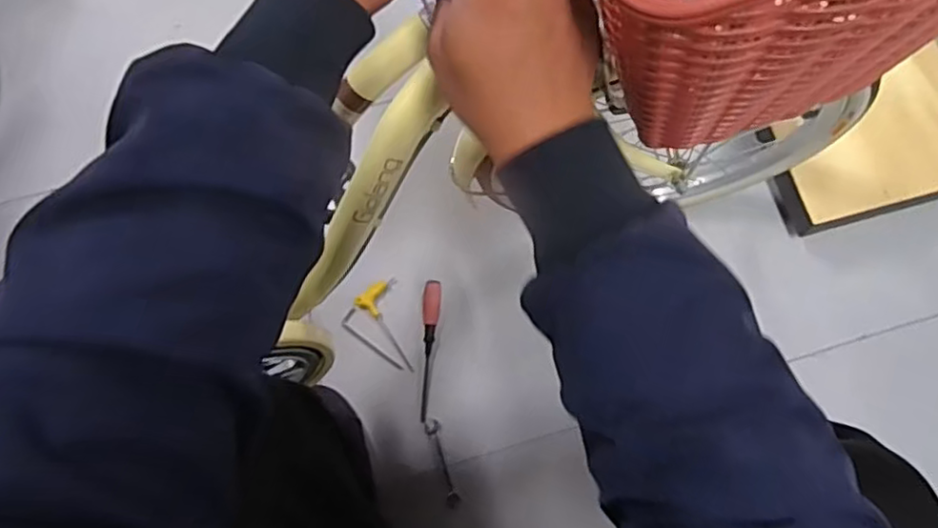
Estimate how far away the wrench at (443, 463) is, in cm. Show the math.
Edges: (429, 419), (454, 507)
Physical size across the view ≈ 13.2 cm
Size in the image = √((454 − 429)² + (507 − 419)²) = 91 px
Focal length ≈ 640 px
Distance from the camera = focal length × physical size ÷ size in the image = 640 × 13.2 ÷ 91 = 92.8 cm
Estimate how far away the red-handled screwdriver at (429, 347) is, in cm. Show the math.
Edges: (435, 280), (420, 422)
Physical size across the view ≈ 21.6 cm
Size in the image = √((435 − 420)² + (422 − 280)²) = 143 px
Distance from the camera = focal length × physical size ÷ size in the image = 640 × 21.6 ÷ 143 = 96.7 cm
